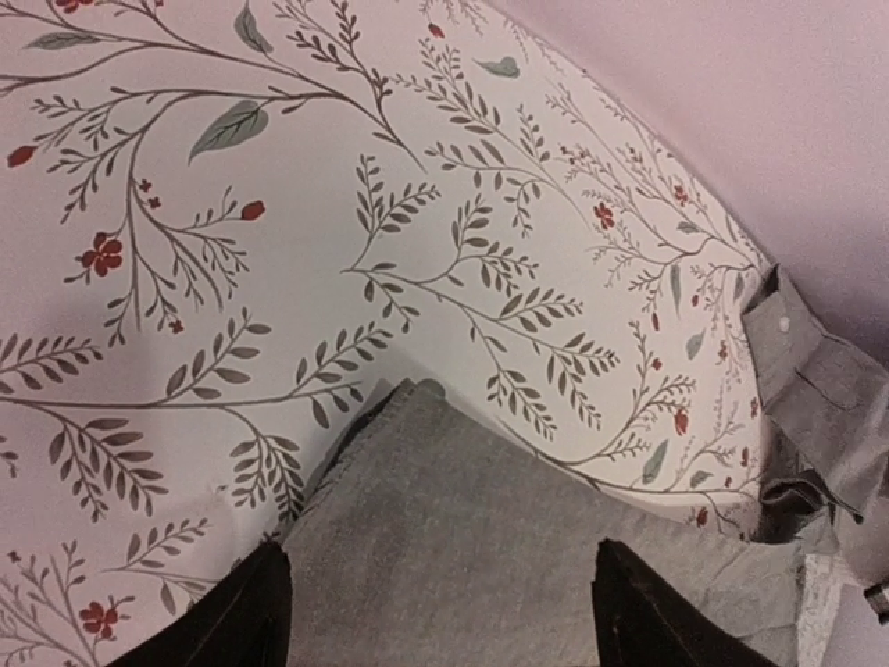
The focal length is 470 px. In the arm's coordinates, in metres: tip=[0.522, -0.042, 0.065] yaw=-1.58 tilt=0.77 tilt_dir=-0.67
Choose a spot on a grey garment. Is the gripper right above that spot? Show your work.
Grey garment: pixel (442, 548)
Going straight down, the gripper lands at: (348, 508)
Error right in the picture ≈ 0.037 m
Error up in the picture ≈ -0.020 m
Picture right, in the arm's axes = (cos(yaw), sin(yaw)) = (cos(-1.58), sin(-1.58)) = (-0.009, -1.000)
Picture up, in the arm's axes = (-sin(yaw), cos(yaw)) = (1.000, -0.009)
Move = error right * picture right + error up * picture up = 0.037 * (-0.009, -1.000) + (-0.020) * (1.000, -0.009) = (-0.020, -0.037) m
Target = tip + move = (0.522, -0.042) + (-0.020, -0.037) = (0.502, -0.079) m
Distance to move = sqrt((-0.020)^2 + (-0.037)^2) = 0.042 m
Lined up (within 0.02 m)? 0.042 >= 0.02, so no
